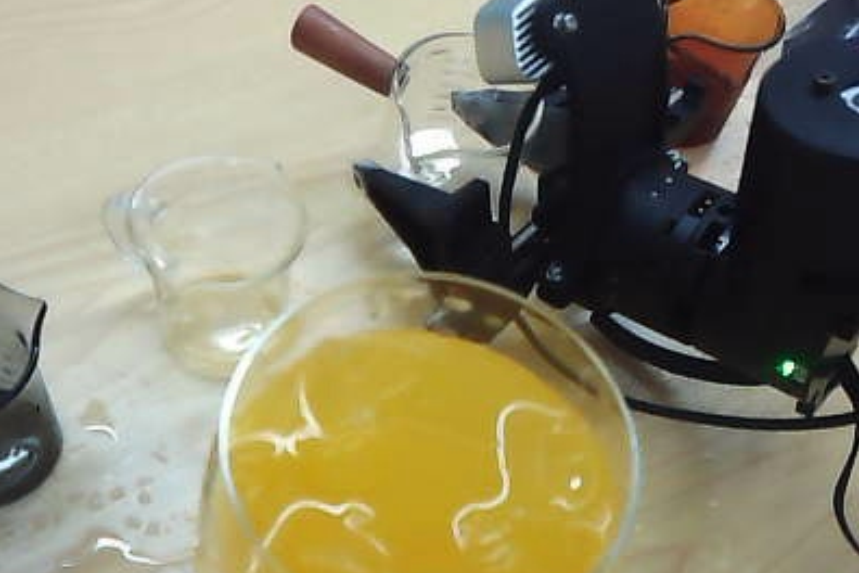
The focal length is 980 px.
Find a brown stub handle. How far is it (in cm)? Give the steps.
Pixel: (326, 37)
Edge pixels: (295, 21), (390, 72)
Apparent span = sqrt((390 - 295)**2 + (72 - 21)**2) = 108 px
True span ~ 4.3 cm
Depth = focal length * true span / apparent span = 980 * 4.3 / 108 = 39.0 cm
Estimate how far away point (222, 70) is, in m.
0.465
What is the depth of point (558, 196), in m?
0.346
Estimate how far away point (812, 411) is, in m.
0.346
